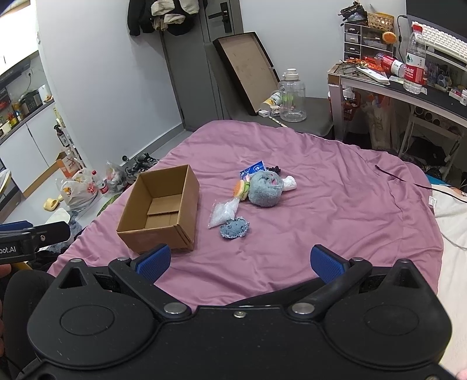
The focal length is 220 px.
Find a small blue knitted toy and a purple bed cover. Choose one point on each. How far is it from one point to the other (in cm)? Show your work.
Small blue knitted toy: pixel (235, 228), depth ≈ 47.5 cm
Purple bed cover: pixel (336, 210), depth ≈ 48.1 cm
Offset across the image ≈ 24.0 cm
Depth offset = 48.1 − 47.5 = 0.6 cm
Straight-line distance = √(offset across the image² + depth offset²) = √(24.0² + 0.6²) = 24.0 cm
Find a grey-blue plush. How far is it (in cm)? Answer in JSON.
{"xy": [266, 188], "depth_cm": 49.5}
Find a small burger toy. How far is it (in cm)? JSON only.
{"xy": [241, 188], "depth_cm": 54.0}
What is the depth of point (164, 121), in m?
1.799
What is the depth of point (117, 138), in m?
1.475
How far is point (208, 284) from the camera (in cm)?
39.8
